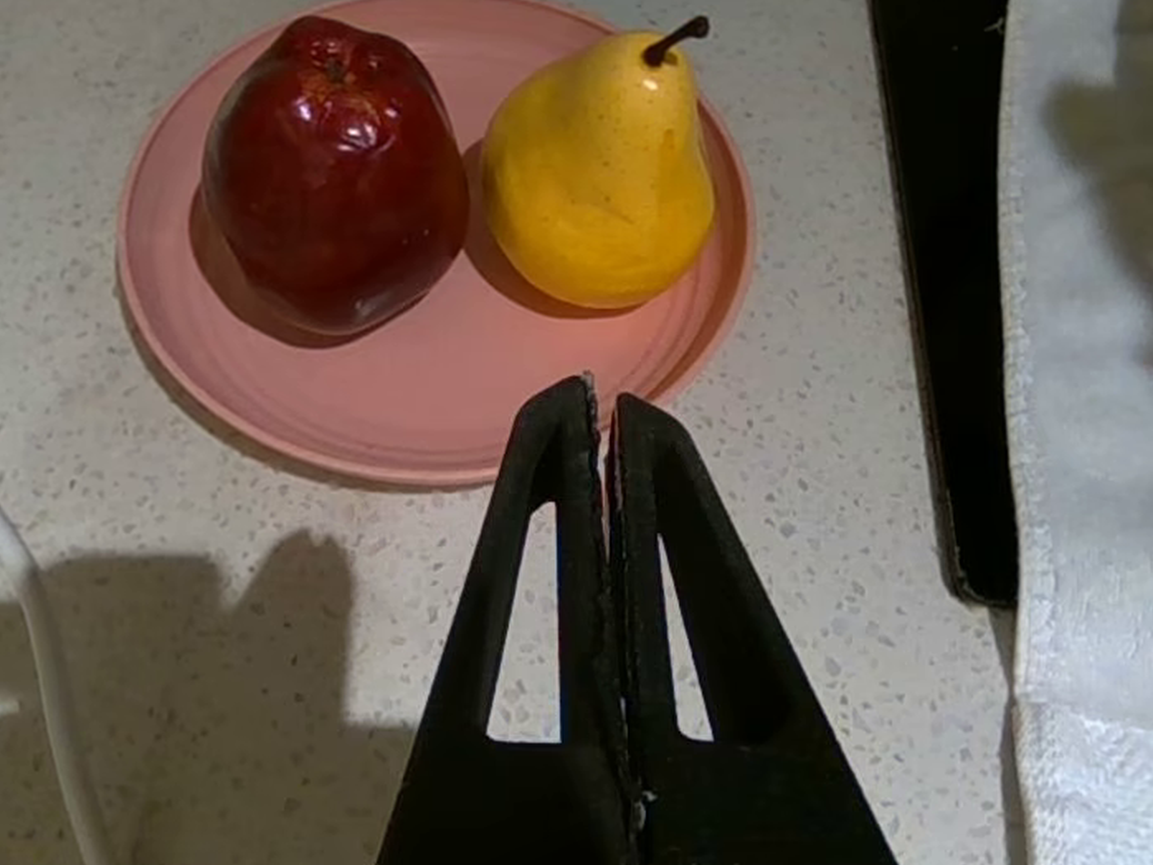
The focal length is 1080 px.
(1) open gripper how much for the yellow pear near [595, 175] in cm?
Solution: 6.3cm
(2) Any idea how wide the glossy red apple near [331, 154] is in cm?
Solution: 6.7cm
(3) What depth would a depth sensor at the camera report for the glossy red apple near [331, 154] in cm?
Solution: 27.1cm
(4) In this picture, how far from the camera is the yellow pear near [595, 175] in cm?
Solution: 29.2cm
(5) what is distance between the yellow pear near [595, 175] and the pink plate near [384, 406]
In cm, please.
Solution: 9.1cm
